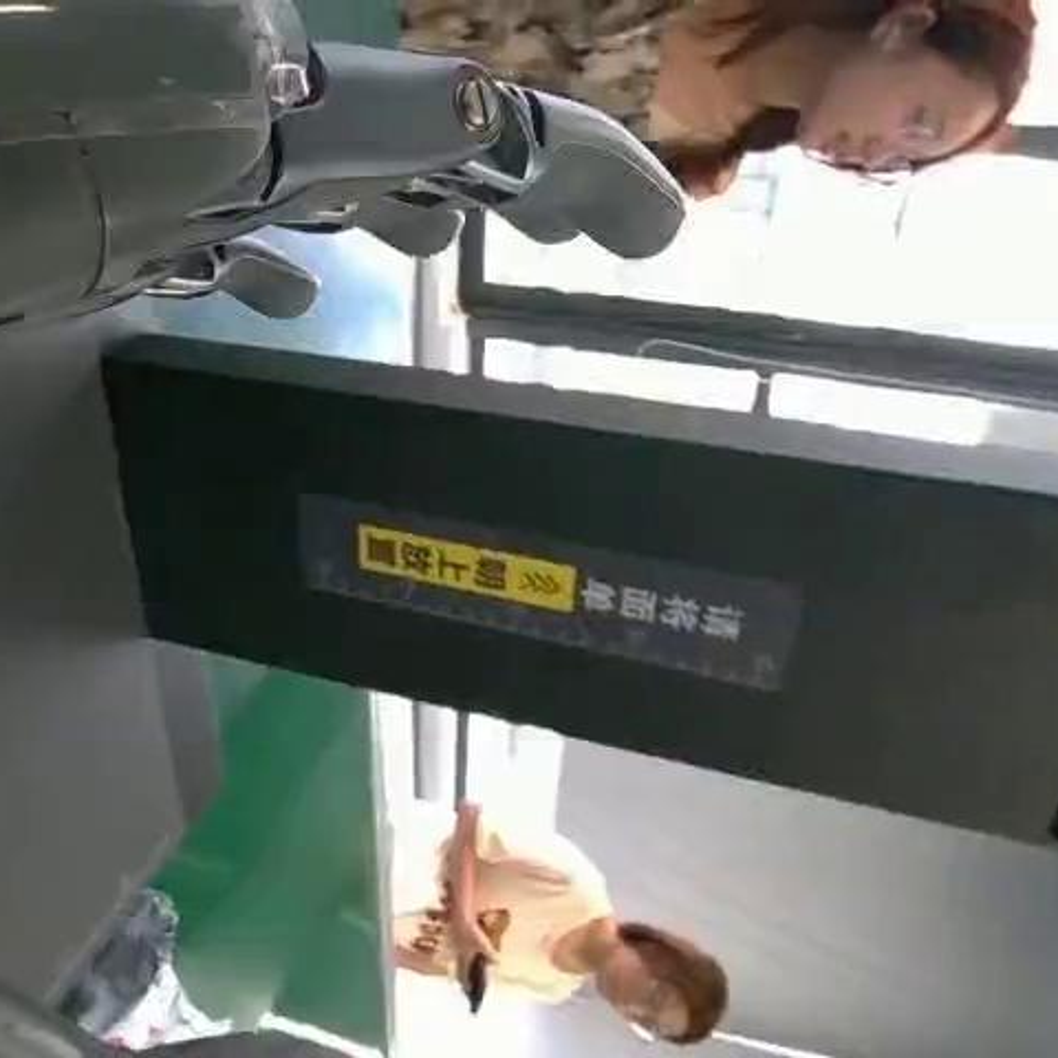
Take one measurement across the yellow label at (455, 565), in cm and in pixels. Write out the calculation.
True span ≈ 9.1 cm
Edge pixels: (358, 545), (577, 590)
Span in pixels = √((577 - 358)² + (590 - 545)²) = 224 px
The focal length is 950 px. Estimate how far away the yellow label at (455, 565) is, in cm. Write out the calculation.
Depth = focal length · true span / span in pixels = 950 · 9.1 / 224 = 38.6 cm
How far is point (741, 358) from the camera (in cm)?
216.3
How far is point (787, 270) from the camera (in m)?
2.10
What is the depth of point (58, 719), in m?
0.40
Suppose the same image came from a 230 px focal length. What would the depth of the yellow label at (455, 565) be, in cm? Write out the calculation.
Depth = focal length · true span / span in pixels = 230 · 9.1 / 224 = 9.3 cm
